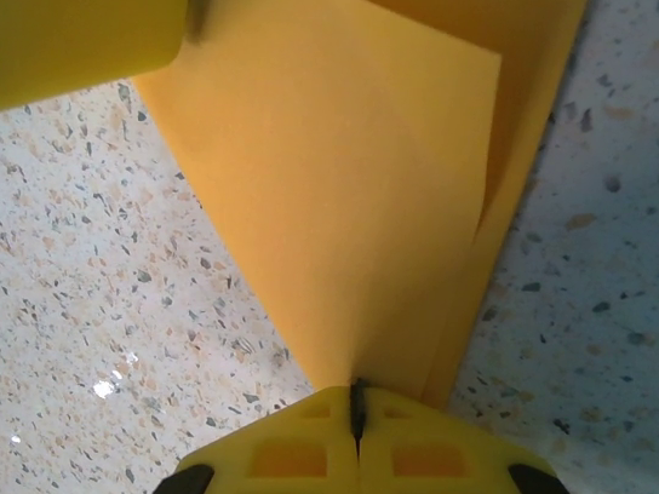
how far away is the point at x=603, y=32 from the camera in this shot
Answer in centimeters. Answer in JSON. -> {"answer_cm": 5.7}
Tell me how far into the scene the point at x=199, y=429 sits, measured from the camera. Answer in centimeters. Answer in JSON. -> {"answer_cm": 12.4}
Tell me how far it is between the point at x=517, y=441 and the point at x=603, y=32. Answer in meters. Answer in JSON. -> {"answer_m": 0.066}
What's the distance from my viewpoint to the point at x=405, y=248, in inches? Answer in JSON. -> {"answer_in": 3.0}
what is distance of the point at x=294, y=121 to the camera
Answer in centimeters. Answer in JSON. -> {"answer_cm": 7.9}
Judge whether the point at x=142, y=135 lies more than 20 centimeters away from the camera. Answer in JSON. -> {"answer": false}
